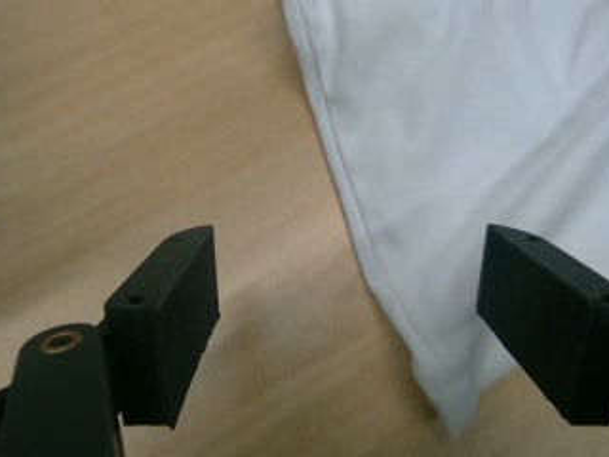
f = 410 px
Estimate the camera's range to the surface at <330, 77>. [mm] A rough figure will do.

Looking through the camera, the surface at <330, 77> is about 162 mm away.

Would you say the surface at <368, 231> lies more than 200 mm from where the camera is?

no

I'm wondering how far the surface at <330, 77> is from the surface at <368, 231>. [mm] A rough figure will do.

The segment joining the surface at <368, 231> and the surface at <330, 77> has a length of 64 mm.

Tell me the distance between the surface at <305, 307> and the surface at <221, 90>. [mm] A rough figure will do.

The straight-line distance between the surface at <305, 307> and the surface at <221, 90> is 89 mm.

